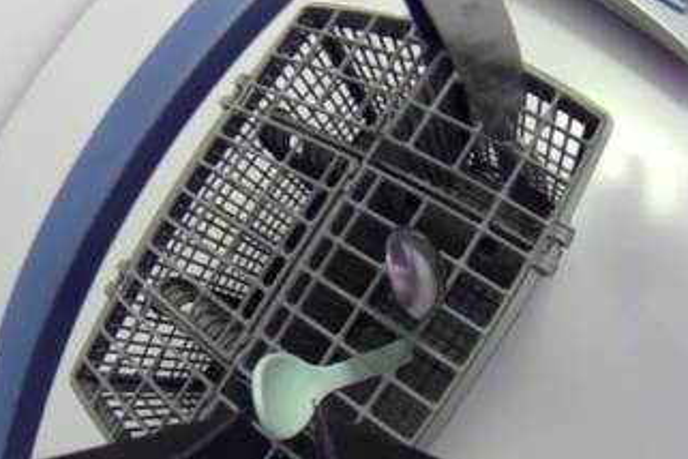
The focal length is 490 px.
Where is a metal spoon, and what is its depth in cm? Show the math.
Location: (412, 267)
Edge pixels: (404, 229), (424, 316)
Apparent size = √((424 − 404)² + (316 − 229)²) = 89 px
True size ≈ 2.6 cm
Distance = focal length × true size / apparent size = 490 × 2.6 / 89 = 14.3 cm
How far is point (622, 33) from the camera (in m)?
0.251
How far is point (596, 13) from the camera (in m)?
0.260
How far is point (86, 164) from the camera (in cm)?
8.7
